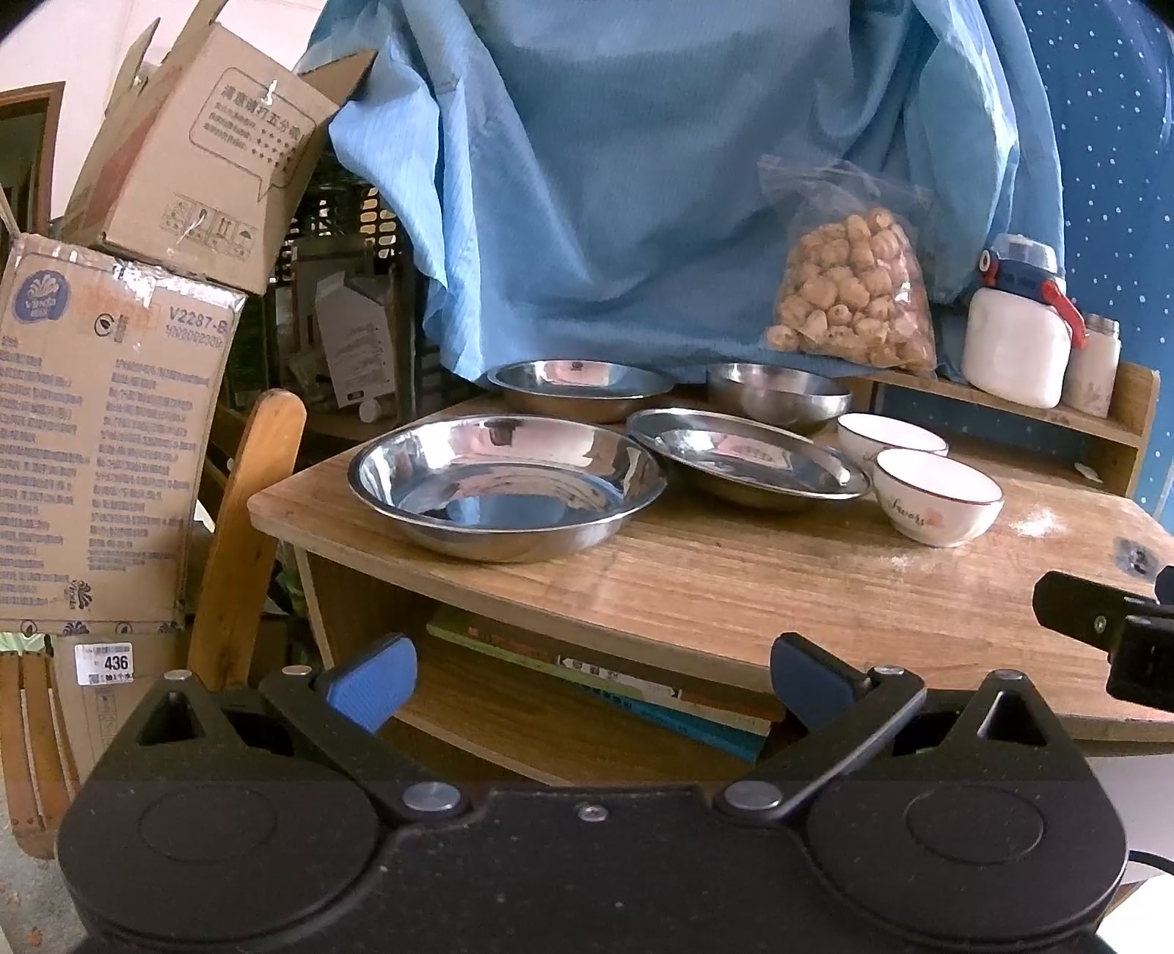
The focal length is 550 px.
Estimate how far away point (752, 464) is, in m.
0.366
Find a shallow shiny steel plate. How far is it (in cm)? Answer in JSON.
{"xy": [748, 461], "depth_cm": 36.8}
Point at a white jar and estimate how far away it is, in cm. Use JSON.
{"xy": [1017, 349], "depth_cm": 36.6}
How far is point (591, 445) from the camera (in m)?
0.317
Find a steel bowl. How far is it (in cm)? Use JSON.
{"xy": [495, 488], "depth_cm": 29.6}
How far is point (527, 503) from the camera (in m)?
0.284
